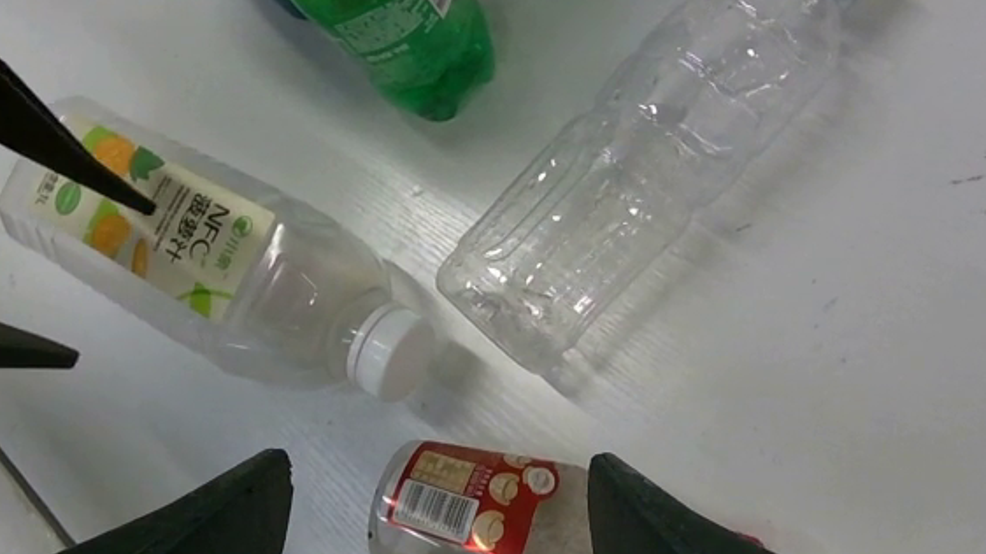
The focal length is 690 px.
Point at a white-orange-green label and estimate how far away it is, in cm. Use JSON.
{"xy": [195, 248], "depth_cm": 28.6}
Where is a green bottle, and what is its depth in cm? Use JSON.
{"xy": [406, 16], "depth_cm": 26.4}
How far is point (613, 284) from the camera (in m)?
0.30
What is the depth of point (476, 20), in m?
0.30
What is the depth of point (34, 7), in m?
0.47
